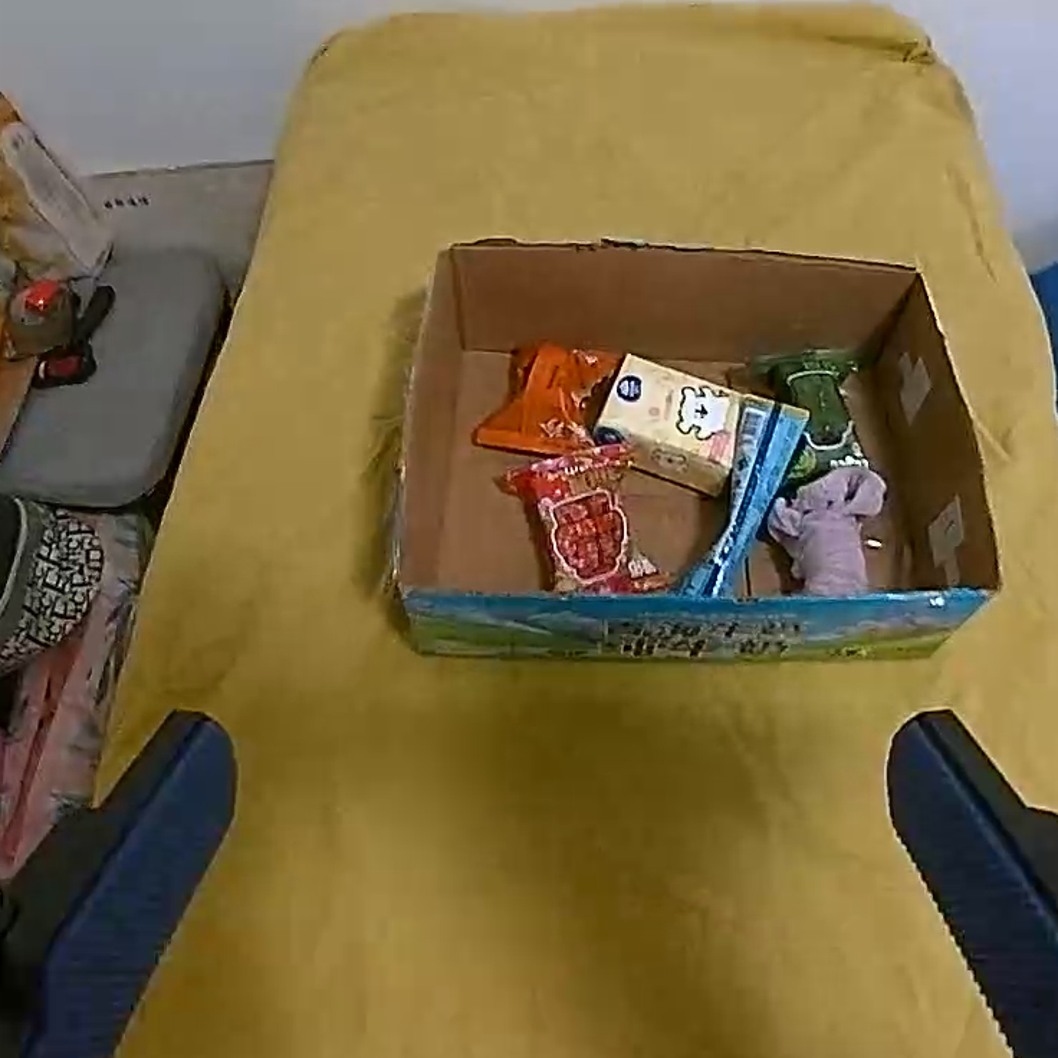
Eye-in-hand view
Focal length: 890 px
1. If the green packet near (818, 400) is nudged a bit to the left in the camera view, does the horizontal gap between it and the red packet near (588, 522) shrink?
Yes.
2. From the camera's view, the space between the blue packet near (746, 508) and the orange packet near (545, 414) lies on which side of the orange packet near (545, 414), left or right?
Right.
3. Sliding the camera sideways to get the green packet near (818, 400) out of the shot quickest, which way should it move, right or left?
Left.
